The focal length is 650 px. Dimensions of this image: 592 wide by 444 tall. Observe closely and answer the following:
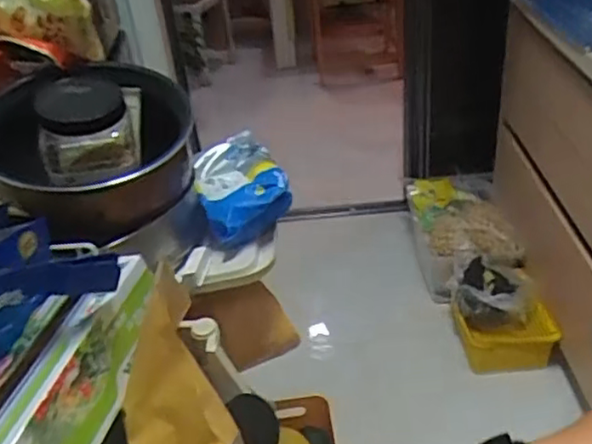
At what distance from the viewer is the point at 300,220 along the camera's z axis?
2007mm

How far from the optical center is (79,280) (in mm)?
507

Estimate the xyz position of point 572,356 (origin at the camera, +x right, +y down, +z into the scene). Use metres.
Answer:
(0.653, 0.319, 1.517)

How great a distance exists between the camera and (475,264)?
1.588 meters

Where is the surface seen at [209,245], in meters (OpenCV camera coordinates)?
(-0.103, 0.028, 0.784)

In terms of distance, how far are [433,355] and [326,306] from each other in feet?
1.734

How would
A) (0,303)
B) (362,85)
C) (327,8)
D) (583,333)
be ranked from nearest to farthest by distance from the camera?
(0,303) → (583,333) → (327,8) → (362,85)

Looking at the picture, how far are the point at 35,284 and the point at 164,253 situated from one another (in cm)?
25.0

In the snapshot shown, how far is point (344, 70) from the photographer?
97.87 inches

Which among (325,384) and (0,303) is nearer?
(0,303)

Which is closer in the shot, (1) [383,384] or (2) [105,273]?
(2) [105,273]

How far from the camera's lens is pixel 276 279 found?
2033 millimetres

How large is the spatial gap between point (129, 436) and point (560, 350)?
1288mm

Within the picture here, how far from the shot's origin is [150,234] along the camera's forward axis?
0.715m

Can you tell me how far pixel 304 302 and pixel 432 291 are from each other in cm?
53.4

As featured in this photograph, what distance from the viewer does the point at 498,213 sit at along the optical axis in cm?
174.2

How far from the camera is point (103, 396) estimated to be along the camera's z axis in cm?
53.8

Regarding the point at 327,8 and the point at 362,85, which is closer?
the point at 327,8

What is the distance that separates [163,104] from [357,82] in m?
1.836

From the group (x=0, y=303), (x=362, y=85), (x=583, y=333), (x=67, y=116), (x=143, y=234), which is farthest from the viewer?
(x=362, y=85)

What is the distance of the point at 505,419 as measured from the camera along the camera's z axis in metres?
1.556

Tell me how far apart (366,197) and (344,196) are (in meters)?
0.152

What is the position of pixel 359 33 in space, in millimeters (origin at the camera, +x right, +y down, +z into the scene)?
(225, -668, 2299)
